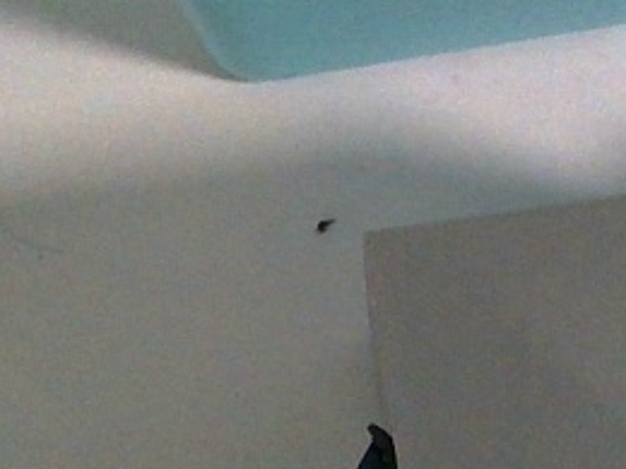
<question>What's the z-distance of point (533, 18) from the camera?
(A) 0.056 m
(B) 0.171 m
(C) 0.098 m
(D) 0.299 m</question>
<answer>B</answer>
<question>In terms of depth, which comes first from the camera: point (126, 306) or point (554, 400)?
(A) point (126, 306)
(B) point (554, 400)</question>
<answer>B</answer>
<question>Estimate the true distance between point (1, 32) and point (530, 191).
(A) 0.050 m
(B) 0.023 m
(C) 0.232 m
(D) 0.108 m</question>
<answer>D</answer>
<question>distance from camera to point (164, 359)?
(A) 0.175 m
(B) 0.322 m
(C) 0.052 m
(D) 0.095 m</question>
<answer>A</answer>
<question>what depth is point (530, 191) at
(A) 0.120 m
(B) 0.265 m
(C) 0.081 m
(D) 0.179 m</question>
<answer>D</answer>
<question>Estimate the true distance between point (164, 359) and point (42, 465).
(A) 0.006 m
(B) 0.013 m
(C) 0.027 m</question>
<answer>C</answer>
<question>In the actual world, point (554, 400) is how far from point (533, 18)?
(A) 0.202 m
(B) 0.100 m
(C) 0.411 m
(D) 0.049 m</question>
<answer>B</answer>
